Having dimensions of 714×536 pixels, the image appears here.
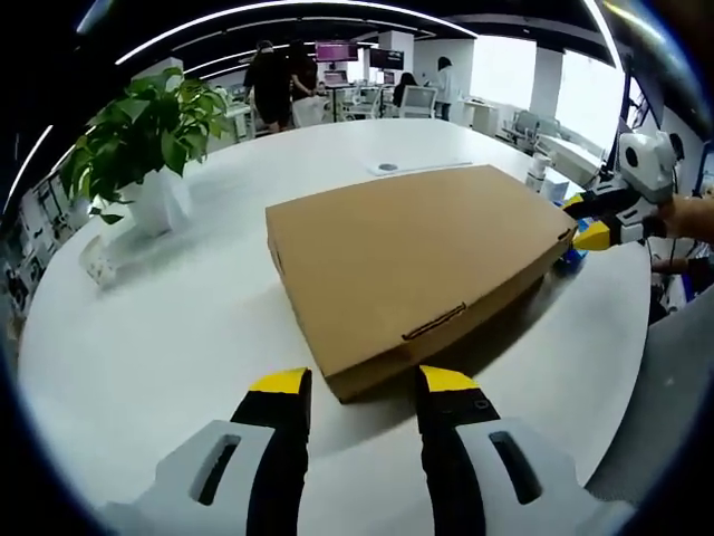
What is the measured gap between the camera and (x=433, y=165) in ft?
1.634

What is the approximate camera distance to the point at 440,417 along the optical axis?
6.5cm

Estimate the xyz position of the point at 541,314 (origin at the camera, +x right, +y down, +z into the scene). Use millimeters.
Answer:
(203, 56, 213)

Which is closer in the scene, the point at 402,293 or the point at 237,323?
the point at 402,293

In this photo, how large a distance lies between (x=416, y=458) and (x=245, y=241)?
324mm

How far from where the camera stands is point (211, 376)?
168 millimetres

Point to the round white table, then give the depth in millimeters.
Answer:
(167, 335), 192 millimeters

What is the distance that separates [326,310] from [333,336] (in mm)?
16

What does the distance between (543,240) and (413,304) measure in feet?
0.455

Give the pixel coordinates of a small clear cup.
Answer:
(98, 262)

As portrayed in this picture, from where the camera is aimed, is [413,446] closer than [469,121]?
Yes

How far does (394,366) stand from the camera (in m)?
0.118

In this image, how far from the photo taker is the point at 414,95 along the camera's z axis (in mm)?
2308

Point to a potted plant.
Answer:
(151,140)

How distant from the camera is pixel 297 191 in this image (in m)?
0.405

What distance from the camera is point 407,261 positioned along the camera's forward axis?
0.143 meters

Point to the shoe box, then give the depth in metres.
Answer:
(415, 259), 0.144 metres

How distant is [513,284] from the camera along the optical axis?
0.455 ft

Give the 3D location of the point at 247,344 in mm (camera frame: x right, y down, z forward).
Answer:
(-112, 74, 196)

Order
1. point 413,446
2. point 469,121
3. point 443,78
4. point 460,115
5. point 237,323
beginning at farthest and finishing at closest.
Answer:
1. point 469,121
2. point 460,115
3. point 443,78
4. point 237,323
5. point 413,446

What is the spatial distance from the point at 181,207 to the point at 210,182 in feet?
0.580
